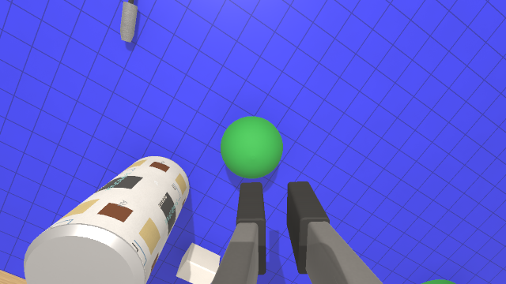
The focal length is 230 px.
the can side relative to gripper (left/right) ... left
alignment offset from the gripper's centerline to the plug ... 0.12 meters left and 0.11 meters up
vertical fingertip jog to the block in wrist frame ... 0.13 meters down
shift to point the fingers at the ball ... 0.01 meters left and 0.01 meters up
